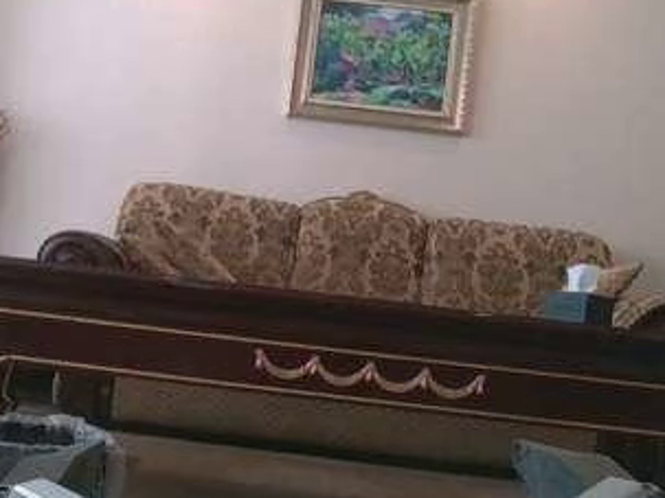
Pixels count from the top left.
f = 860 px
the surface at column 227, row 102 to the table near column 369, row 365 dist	2.41 metres
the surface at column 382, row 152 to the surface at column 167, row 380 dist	2.37 metres
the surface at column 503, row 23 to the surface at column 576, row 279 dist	2.14 metres
